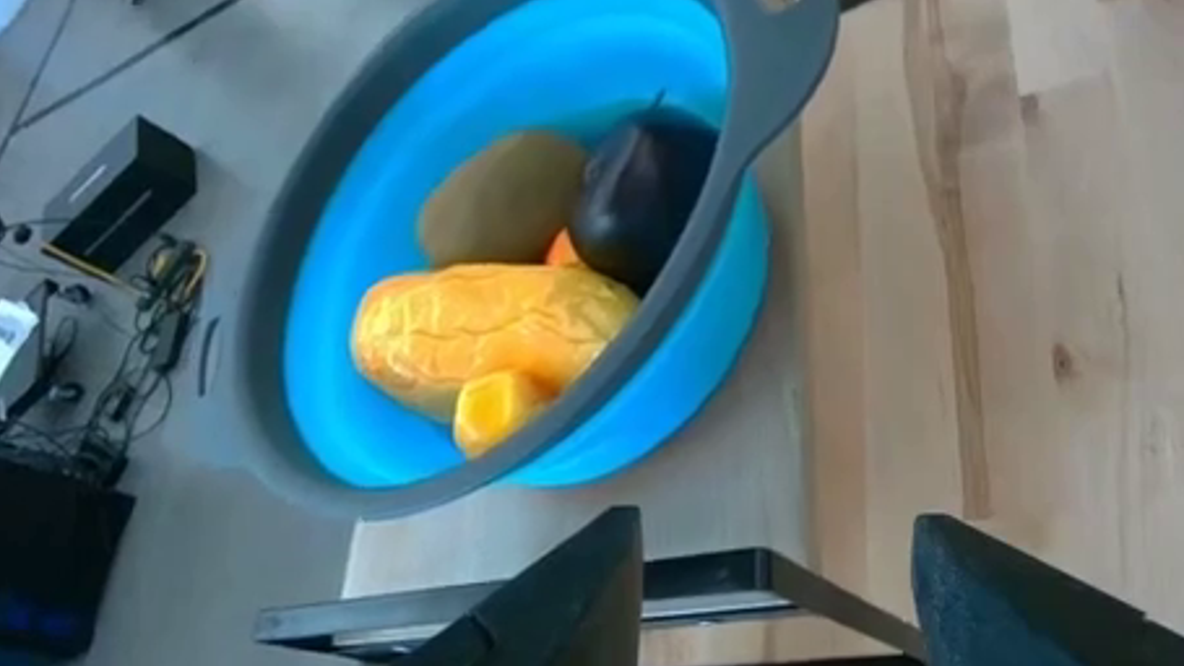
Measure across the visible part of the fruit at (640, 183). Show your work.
True size ≈ 5.7 cm
Edges: (596, 272), (678, 110)
Size in the image = √((678 - 596)² + (272 - 110)²) = 182 px
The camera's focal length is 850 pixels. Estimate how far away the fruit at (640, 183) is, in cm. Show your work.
Distance from the camera = focal length · true size / size in the image = 850 · 5.7 / 182 = 26.6 cm
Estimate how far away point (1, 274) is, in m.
3.319
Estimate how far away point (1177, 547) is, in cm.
32.2
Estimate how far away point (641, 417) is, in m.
0.242
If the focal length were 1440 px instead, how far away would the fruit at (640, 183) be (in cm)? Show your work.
Distance from the camera = focal length · true size / size in the image = 1440 · 5.7 / 182 = 45.1 cm
